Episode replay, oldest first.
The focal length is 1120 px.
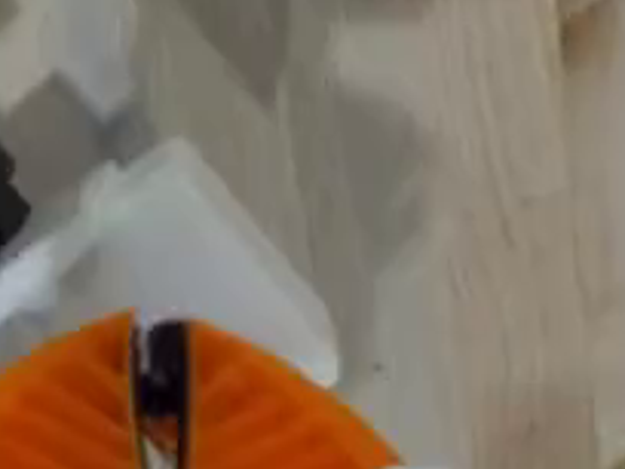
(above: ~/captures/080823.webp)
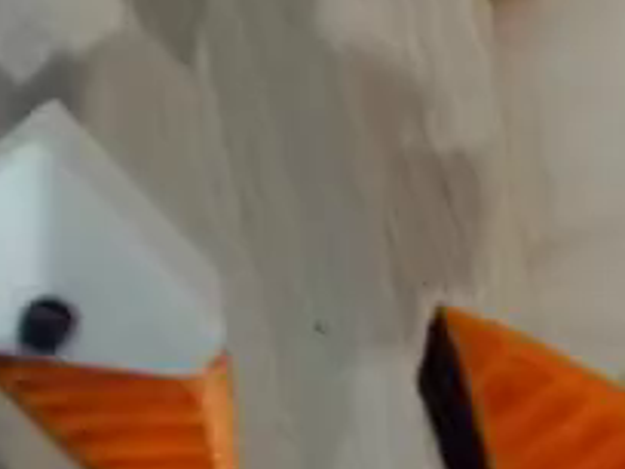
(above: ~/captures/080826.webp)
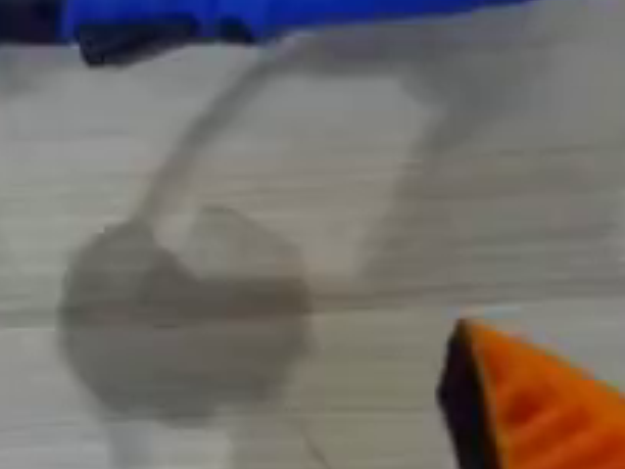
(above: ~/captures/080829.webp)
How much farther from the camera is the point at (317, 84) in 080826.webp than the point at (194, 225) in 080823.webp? 17.7 centimetres
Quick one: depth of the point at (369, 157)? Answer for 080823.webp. 39.2 centimetres
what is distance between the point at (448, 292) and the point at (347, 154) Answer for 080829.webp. 5.2 centimetres
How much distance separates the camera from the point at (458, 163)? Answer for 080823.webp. 39.6 centimetres
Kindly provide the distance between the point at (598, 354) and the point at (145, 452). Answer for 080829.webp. 14.2 centimetres
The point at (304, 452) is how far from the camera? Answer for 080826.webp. 41.2 centimetres
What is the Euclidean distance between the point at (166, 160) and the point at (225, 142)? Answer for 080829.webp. 1.9 centimetres
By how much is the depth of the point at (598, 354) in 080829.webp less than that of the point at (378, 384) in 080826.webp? 5.7 centimetres
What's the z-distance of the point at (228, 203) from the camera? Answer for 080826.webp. 38.3 centimetres
